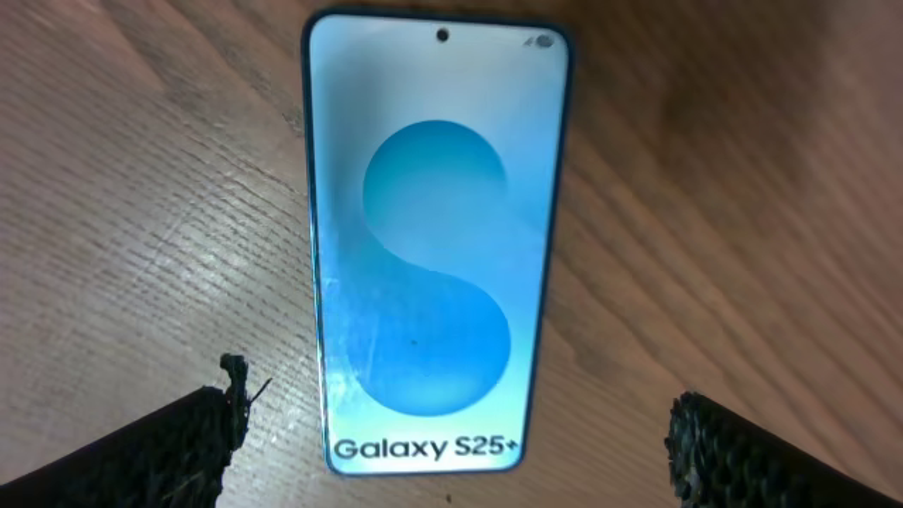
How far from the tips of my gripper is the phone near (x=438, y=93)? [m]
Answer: 0.087
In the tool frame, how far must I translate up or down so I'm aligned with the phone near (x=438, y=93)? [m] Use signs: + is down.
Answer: -0.056
